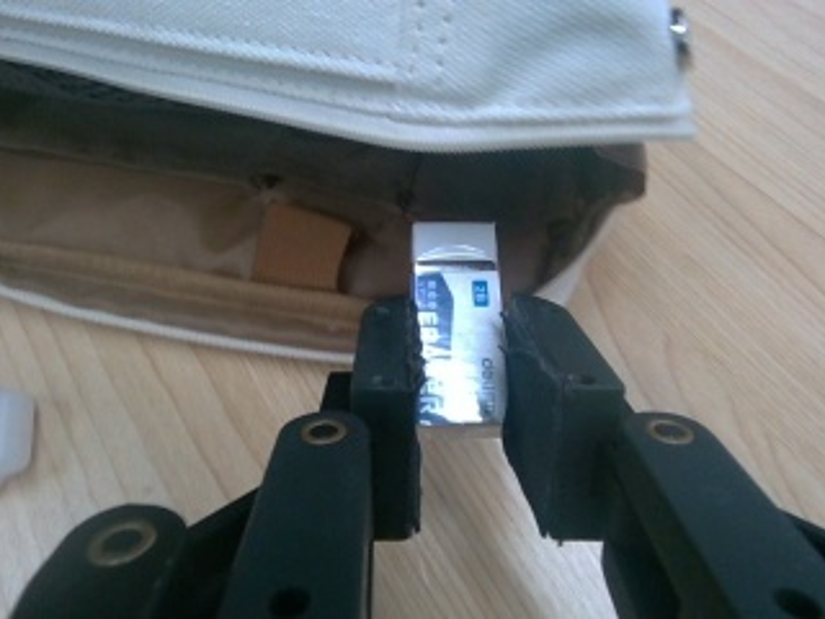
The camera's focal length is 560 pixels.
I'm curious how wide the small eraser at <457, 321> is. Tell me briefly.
About 1.3 cm, judging by the image.
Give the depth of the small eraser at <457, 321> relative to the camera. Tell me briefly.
Looks like 9.0 cm.
